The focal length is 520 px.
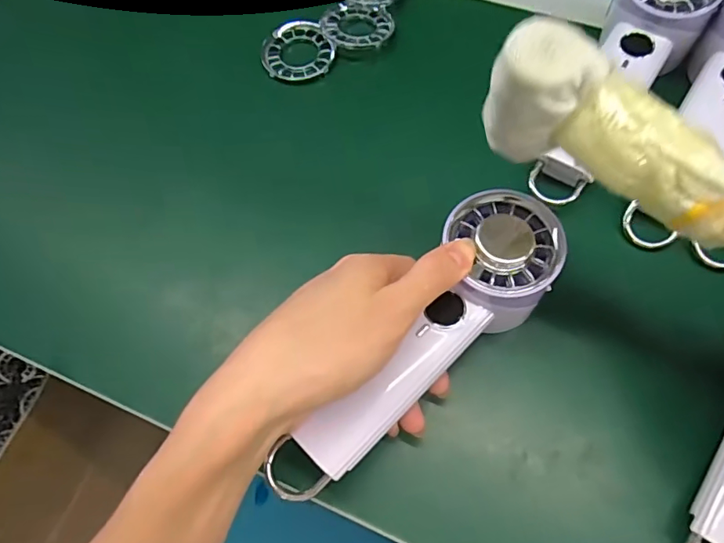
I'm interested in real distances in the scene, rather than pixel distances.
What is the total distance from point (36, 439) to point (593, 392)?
0.62m

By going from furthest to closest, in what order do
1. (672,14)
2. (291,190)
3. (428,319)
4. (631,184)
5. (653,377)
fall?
(291,190) > (672,14) > (653,377) > (428,319) > (631,184)

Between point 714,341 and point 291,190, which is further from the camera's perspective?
point 291,190

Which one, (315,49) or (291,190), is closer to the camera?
(315,49)

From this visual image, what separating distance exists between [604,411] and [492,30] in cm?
30.8

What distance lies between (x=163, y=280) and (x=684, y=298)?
0.60 m

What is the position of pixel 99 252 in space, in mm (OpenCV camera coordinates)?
(-317, -23, 635)

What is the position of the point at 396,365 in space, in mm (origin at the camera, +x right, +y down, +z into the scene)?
(17, 48, 265)

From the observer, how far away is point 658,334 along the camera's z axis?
30.0 centimetres

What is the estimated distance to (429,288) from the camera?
0.790 feet

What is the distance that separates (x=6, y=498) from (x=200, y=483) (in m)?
0.55

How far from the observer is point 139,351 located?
0.67 m

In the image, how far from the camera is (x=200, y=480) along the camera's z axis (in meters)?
0.20

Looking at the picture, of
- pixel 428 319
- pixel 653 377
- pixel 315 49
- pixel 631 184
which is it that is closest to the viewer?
pixel 631 184

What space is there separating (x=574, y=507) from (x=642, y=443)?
5.2 centimetres

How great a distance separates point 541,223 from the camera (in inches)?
10.87

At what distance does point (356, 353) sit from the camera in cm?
22.0

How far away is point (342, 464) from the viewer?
0.25 m

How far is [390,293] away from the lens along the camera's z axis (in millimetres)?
232

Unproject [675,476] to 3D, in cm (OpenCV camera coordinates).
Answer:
(16.9, 11.1, 27.6)

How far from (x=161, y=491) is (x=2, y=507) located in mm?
539

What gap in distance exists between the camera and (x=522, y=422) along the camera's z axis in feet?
1.00

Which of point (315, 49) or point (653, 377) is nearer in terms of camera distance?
point (653, 377)
